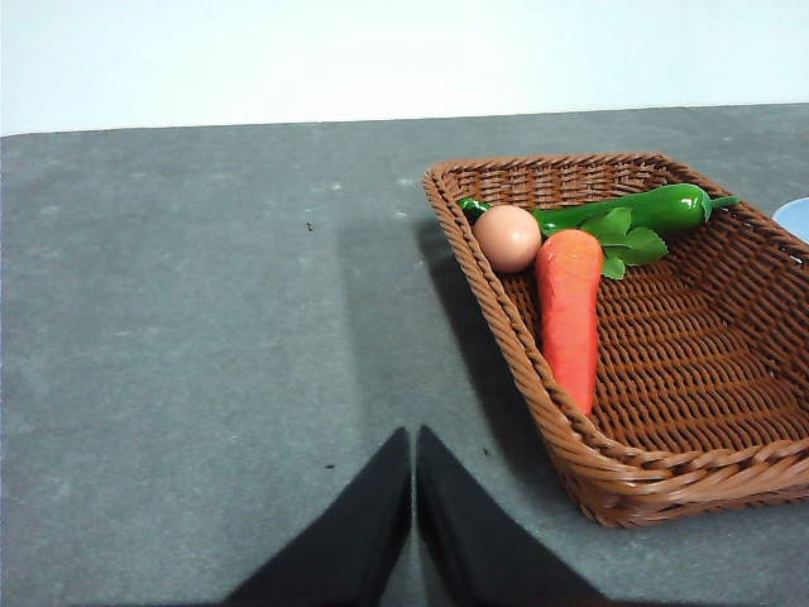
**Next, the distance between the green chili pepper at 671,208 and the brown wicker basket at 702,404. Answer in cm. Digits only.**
14.4

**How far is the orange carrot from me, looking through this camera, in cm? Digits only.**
32.5

